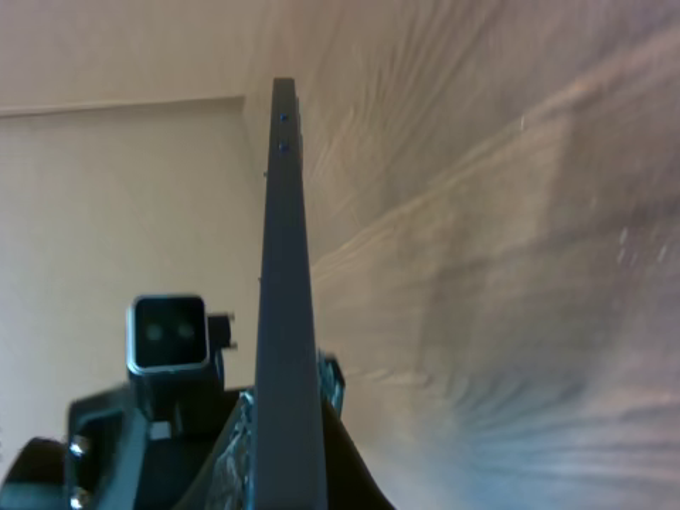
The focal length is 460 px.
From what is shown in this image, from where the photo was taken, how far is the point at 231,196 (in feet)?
3.080

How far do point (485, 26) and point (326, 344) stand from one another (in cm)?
55.1

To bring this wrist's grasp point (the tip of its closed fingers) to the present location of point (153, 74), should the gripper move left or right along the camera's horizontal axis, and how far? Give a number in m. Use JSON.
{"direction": "left", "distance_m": 0.304}

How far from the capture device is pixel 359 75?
463 millimetres

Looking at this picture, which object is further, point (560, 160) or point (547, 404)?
point (547, 404)

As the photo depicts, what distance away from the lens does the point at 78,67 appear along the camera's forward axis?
2.215 ft

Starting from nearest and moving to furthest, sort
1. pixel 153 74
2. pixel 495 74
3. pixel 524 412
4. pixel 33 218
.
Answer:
pixel 495 74 → pixel 524 412 → pixel 153 74 → pixel 33 218

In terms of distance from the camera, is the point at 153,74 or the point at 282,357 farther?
the point at 153,74

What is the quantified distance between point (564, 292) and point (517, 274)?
3.7 centimetres

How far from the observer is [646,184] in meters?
0.230

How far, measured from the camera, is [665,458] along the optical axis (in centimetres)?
25.3

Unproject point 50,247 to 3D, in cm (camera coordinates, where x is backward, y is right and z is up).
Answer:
(-79.5, -53.1, 1.4)

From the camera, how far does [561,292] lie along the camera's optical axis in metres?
0.290

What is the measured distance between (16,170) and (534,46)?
87.7 cm

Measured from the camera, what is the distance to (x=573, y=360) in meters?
0.294

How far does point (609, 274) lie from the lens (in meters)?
0.258

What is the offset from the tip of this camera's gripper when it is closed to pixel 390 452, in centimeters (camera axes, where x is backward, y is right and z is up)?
(-49.9, 7.2, -21.8)

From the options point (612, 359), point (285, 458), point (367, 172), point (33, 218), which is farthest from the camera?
point (33, 218)

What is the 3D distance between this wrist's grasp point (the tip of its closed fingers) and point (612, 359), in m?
0.237

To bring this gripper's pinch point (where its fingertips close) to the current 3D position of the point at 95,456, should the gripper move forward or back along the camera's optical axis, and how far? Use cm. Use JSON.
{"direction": "forward", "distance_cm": 8.8}

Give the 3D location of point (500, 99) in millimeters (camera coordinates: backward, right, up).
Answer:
(-301, 101, 99)

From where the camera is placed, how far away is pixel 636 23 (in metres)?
0.218

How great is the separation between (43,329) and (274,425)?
0.881 metres

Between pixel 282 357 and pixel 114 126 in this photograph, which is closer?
pixel 282 357

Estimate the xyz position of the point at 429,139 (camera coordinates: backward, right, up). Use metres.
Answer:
(-0.379, 0.072, 0.093)

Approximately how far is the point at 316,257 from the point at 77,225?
0.472m

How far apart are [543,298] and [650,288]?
0.070 m
